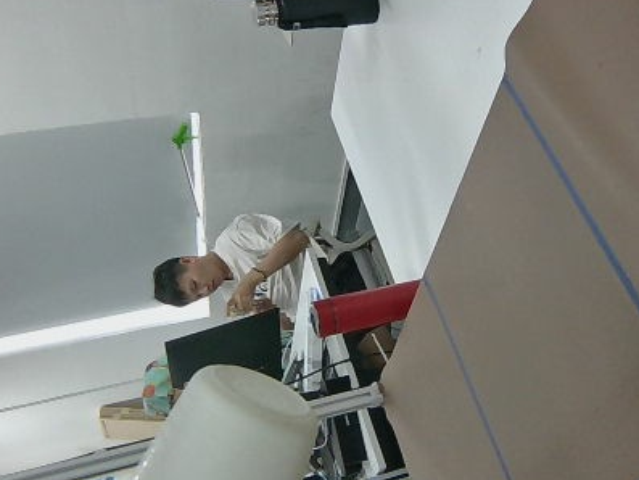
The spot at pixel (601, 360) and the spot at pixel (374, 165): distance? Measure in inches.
approx. 35.1 inches

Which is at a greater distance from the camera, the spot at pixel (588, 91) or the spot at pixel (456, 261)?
the spot at pixel (456, 261)

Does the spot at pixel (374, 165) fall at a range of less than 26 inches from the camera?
no

